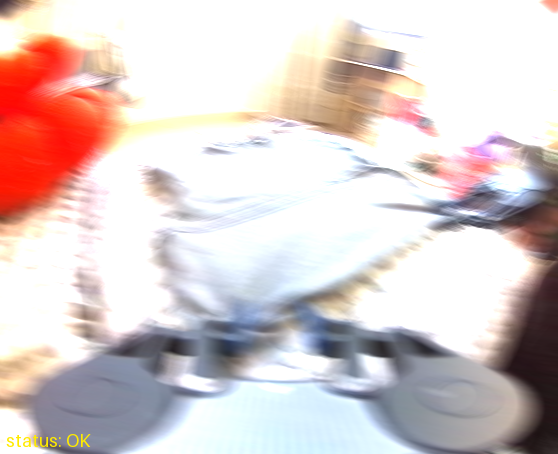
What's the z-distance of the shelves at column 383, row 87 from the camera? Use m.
1.91 metres
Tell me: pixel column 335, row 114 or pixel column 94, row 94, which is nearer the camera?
pixel column 94, row 94
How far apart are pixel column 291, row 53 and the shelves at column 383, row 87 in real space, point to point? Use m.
0.89 metres
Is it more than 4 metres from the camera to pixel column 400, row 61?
no
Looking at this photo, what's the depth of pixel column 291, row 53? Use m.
1.72 metres
